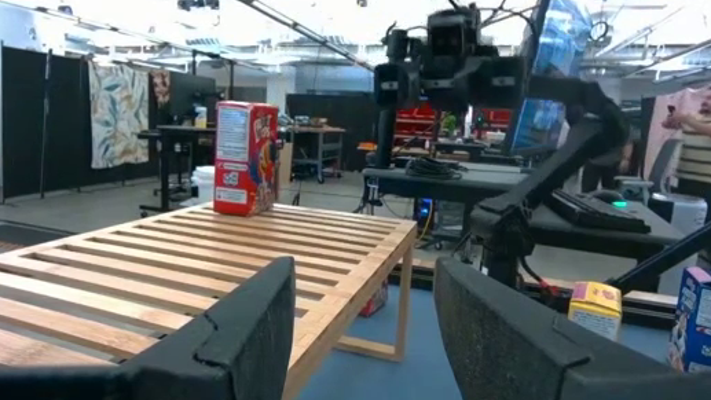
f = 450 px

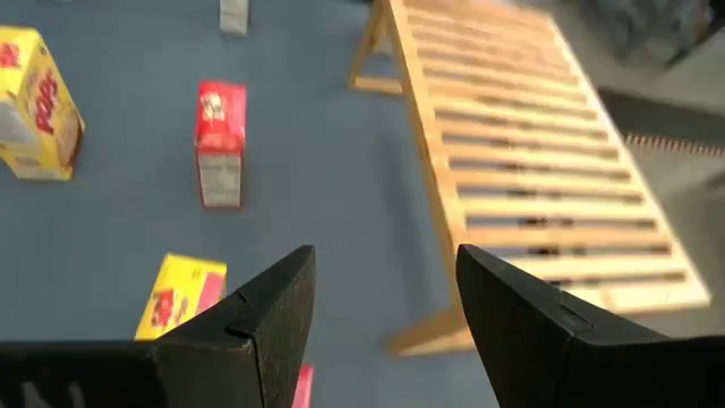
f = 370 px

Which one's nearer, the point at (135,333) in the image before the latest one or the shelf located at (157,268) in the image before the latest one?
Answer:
the point at (135,333) in the image before the latest one
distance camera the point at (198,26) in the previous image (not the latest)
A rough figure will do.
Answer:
4.5 meters
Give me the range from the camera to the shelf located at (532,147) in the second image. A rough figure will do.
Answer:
0.4 meters
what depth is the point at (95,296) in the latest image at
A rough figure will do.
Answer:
0.3 meters
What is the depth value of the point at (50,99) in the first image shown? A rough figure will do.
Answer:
4.0 meters
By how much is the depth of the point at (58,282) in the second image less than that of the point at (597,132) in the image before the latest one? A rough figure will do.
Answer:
0.4 meters
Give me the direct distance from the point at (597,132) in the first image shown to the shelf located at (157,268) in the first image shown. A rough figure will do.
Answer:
0.7 meters
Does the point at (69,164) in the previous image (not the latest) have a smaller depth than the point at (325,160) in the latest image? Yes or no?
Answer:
no
